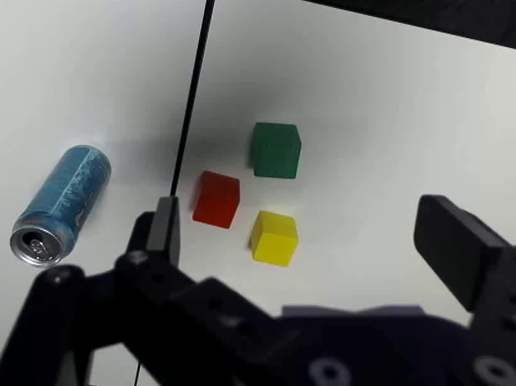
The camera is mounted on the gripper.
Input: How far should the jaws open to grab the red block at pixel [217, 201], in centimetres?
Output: Around 5.0 centimetres.
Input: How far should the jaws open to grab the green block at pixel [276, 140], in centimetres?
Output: Around 5.6 centimetres.
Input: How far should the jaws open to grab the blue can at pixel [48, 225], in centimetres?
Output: Around 5.8 centimetres.
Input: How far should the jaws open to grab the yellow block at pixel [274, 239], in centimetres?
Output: Around 6.1 centimetres.
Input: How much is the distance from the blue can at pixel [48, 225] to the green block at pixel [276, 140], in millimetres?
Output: Around 259 millimetres.
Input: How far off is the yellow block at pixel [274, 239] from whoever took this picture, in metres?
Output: Around 0.561 metres.
